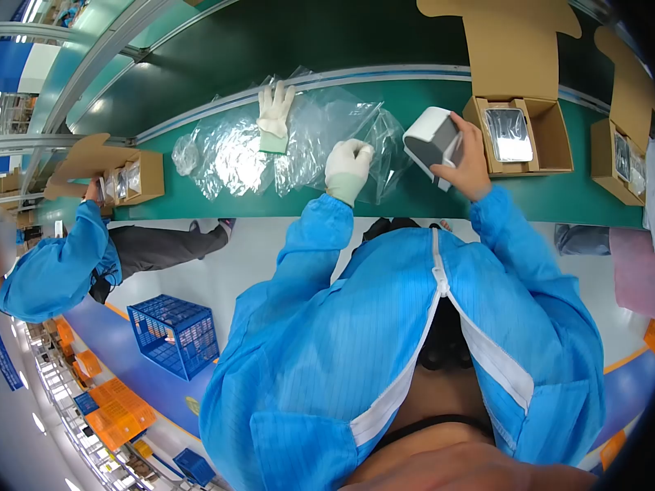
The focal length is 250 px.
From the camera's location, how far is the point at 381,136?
0.480 m

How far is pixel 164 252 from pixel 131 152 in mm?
635

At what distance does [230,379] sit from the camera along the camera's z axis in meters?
0.164

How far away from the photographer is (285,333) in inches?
8.75

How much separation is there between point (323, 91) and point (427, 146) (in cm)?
30.2

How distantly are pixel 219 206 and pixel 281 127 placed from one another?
285 mm

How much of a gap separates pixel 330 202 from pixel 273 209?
0.829ft

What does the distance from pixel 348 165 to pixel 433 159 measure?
138 millimetres

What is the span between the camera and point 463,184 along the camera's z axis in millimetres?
333

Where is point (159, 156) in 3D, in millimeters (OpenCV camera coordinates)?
(-561, -298, 671)

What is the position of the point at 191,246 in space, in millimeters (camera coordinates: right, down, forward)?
(-748, 10, 1244)

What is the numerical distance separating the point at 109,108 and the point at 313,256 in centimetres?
142.8

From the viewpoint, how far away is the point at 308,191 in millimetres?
555

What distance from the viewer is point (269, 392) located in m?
0.173

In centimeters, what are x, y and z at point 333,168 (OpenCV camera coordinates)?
(1.1, -12.3, 39.3)

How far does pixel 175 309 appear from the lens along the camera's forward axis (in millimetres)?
1778

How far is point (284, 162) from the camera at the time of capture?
556 mm

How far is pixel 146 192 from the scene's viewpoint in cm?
63.6
